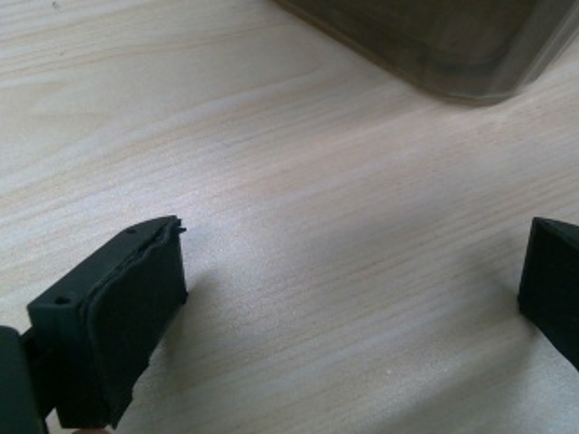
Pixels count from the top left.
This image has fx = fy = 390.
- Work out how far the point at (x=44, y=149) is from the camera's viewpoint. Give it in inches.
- 5.2 inches
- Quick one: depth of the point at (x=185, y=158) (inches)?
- 5.0 inches
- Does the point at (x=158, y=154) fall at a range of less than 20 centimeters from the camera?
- yes
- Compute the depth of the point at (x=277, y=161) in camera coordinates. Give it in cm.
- 12.4 centimeters
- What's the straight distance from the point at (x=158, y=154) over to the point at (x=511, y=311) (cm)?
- 11.3 centimeters
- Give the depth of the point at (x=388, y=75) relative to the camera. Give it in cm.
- 13.8 centimeters
